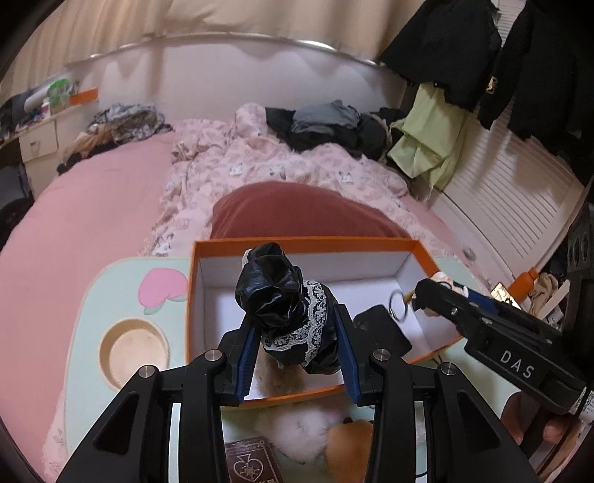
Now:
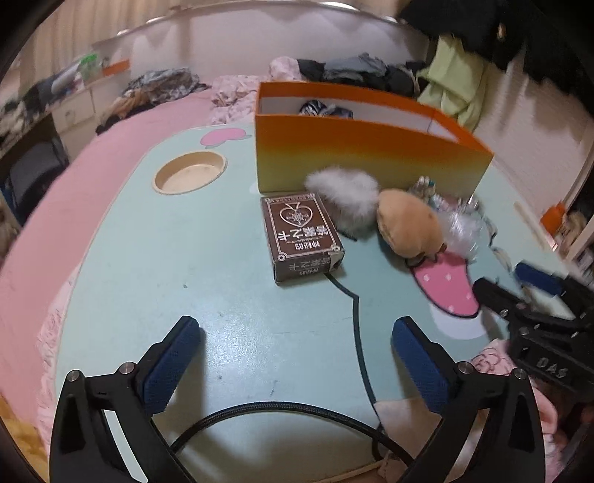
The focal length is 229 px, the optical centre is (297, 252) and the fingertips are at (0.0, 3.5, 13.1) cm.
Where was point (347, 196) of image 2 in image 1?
[295, 444]
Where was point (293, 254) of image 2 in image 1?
out of view
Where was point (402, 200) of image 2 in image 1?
[350, 442]
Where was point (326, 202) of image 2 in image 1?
[275, 448]
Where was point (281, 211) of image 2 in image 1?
[234, 465]
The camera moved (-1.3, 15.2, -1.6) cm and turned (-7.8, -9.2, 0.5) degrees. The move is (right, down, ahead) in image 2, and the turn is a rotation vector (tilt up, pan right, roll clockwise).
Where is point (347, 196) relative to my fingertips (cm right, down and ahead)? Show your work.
Same point in image 1: (295, 444)
Lens distortion: too large to triangulate
Estimated depth ≈ 14.3 cm
Right of the camera = (x - centre x) * depth / focal length = (347 - 297) * 14.3 / 229 = 3.1 cm
Down from the camera = (y - centre y) * depth / focal length = (196 - 252) * 14.3 / 229 = -3.5 cm
From the fingertips = (right, down, depth) - fingertips = (3.1, -3.5, 14.3) - (0.0, 3.5, 13.1) = (3.1, -7.0, 1.2) cm
Between the fingers? no
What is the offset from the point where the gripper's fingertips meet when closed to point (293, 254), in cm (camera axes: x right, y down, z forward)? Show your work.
Same point in image 1: out of view, so can't triangulate
Estimated depth ≈ 11.9 cm
Right of the camera = (x - centre x) * depth / focal length = (293 - 297) * 11.9 / 229 = -0.2 cm
Down from the camera = (y - centre y) * depth / focal length = (254 - 252) * 11.9 / 229 = 0.1 cm
From the fingertips = (right, down, depth) - fingertips = (-0.2, 0.1, 11.9) - (0.0, 3.5, 13.1) = (-0.2, -3.4, -1.2) cm
Between the fingers? no
